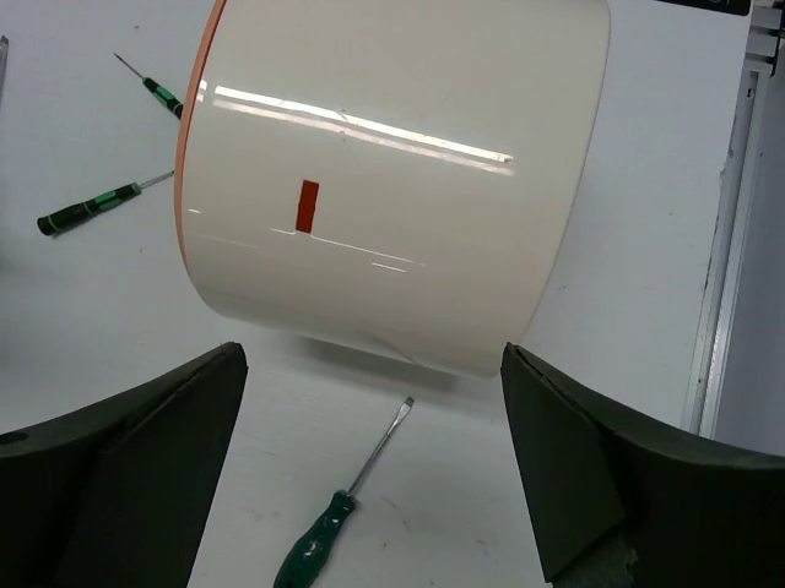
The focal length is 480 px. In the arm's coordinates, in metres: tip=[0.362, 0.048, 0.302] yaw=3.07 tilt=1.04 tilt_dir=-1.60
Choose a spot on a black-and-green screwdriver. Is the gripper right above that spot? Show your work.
Black-and-green screwdriver: pixel (309, 554)
Spot straight below the gripper: (404, 368)
Error right in the picture: about -0.078 m
Error up in the picture: about -0.156 m
Picture right, in the arm's axes = (cos(yaw), sin(yaw)) = (cos(3.07), sin(3.07)) = (-0.997, 0.072)
Picture up, in the arm's axes = (-sin(yaw), cos(yaw)) = (-0.072, -0.997)
Move = error right * picture right + error up * picture up = -0.078 * (-0.997, 0.072) + (-0.156) * (-0.072, -0.997) = (0.089, 0.150) m
New position = tip + move = (0.362, 0.048) + (0.089, 0.150) = (0.451, 0.198) m
Distance to move = sqrt(0.089^2 + 0.150^2) = 0.174 m
Lined up (within 0.02 m)? 0.174 >= 0.02, so no
